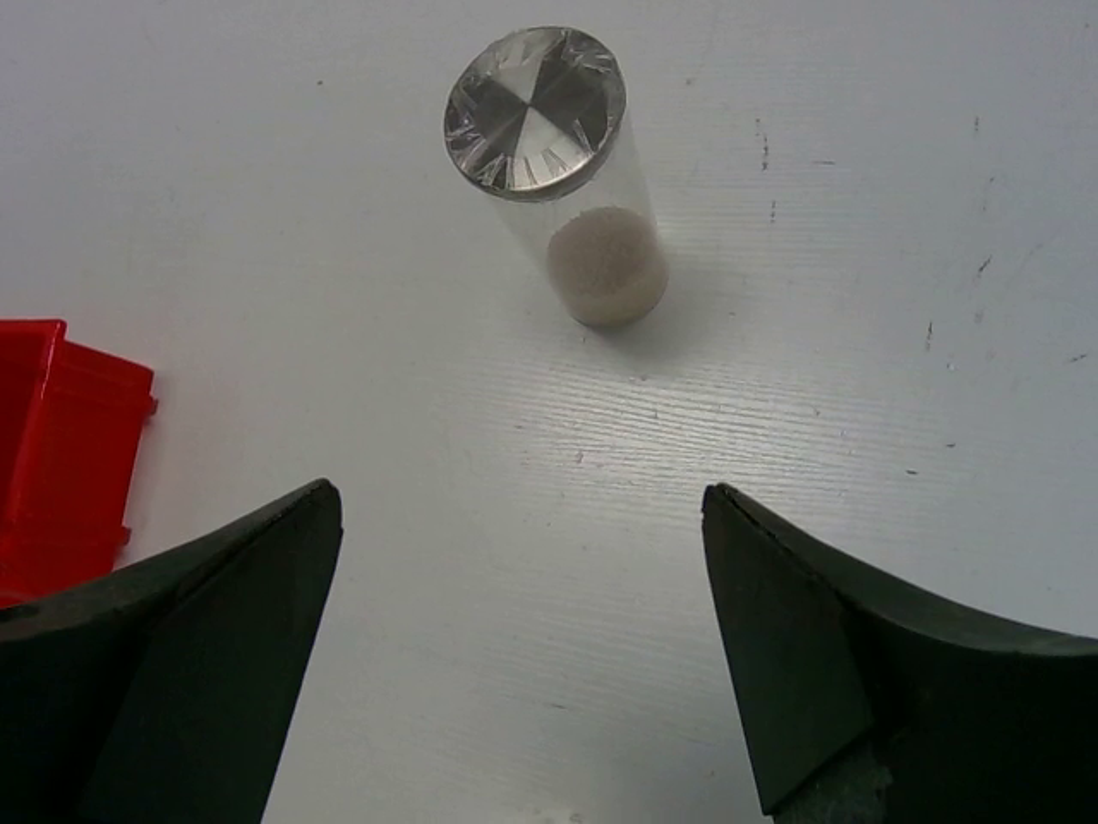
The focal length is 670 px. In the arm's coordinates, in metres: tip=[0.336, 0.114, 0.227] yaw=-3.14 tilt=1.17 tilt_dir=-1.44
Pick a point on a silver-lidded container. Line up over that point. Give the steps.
Silver-lidded container: pixel (539, 136)
Spot straight below the gripper: (656, 557)
Offset right in the image: about -0.014 m
Offset up in the image: about 0.138 m
Image right, in the arm's axes = (cos(yaw), sin(yaw)) = (cos(-3.14), sin(-3.14)) = (-1.000, -0.002)
Image up, in the arm's axes = (-sin(yaw), cos(yaw)) = (0.002, -1.000)
Move = offset right * image right + offset up * image up = -0.014 * (-1.000, -0.002) + 0.138 * (0.002, -1.000) = (0.014, -0.138) m
Target = tip + move = (0.336, 0.114) + (0.014, -0.138) = (0.350, -0.024) m
Distance to move = sqrt(0.014^2 + (-0.138)^2) = 0.139 m
Already lined up (within 0.02 m)? 0.139 >= 0.02, so no
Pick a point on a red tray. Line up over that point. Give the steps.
Red tray: pixel (78, 404)
Spot straight below the gripper: (656, 557)
Offset right in the image: about -0.340 m
Offset up in the image: about 0.091 m
Image right, in the arm's axes = (cos(yaw), sin(yaw)) = (cos(-3.14), sin(-3.14)) = (-1.000, -0.002)
Image up, in the arm's axes = (-sin(yaw), cos(yaw)) = (0.002, -1.000)
Move = offset right * image right + offset up * image up = -0.340 * (-1.000, -0.002) + 0.091 * (0.002, -1.000) = (0.340, -0.090) m
Target = tip + move = (0.336, 0.114) + (0.340, -0.090) = (0.676, 0.024) m
Distance to move = sqrt(0.340^2 + (-0.090)^2) = 0.352 m
Already lined up (within 0.02 m)? 0.352 >= 0.02, so no
